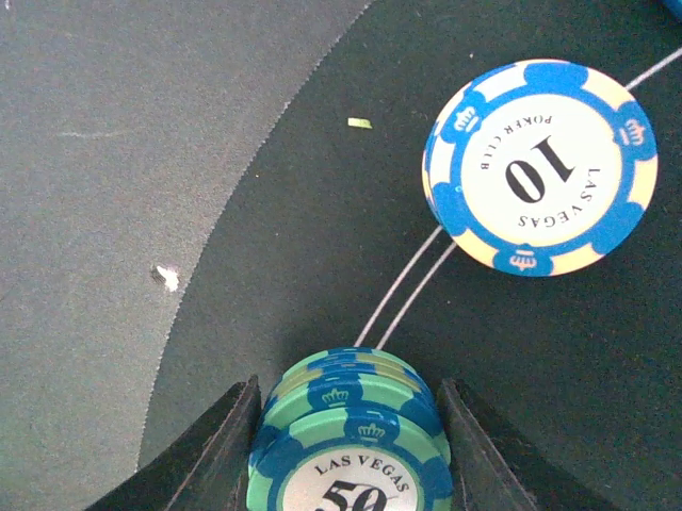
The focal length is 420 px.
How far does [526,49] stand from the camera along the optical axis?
0.286 feet

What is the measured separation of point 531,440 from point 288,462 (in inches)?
2.31

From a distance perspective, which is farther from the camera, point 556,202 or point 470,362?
point 470,362

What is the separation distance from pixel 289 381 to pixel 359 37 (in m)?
0.08

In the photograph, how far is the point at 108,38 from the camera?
11.0cm

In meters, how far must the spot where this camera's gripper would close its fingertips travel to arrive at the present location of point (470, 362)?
0.03

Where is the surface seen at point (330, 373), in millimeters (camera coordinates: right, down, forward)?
(-1, 23, 84)

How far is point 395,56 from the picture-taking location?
93mm

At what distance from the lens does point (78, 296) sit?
4.77 inches

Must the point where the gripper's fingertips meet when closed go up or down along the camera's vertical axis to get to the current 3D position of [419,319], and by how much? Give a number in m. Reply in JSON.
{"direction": "up", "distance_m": 0.018}

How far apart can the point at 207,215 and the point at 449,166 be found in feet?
0.20

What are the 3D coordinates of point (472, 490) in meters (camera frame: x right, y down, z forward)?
(0.024, 0.041, 0.072)

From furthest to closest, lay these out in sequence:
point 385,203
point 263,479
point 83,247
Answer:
point 83,247 → point 385,203 → point 263,479

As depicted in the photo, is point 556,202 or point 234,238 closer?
point 556,202

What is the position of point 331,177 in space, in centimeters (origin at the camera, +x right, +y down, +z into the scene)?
(-0.1, -1.9, 9.9)

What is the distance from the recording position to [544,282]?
0.09 meters

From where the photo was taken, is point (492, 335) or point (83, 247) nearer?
point (492, 335)

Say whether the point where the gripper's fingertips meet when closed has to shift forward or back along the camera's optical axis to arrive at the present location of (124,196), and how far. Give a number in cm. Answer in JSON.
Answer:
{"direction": "forward", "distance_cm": 1.8}

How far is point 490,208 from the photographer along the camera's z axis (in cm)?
8.0

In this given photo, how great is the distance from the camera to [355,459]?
2.97 inches

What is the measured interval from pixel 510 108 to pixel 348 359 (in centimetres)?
5.9

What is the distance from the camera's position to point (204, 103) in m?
0.11

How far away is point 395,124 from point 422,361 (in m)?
0.06

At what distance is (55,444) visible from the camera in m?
0.13

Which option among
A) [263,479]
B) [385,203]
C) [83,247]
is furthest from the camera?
[83,247]

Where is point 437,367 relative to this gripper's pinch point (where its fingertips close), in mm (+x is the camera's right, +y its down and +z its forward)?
(21, -7, 4)

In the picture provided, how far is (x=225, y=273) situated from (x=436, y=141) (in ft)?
0.20
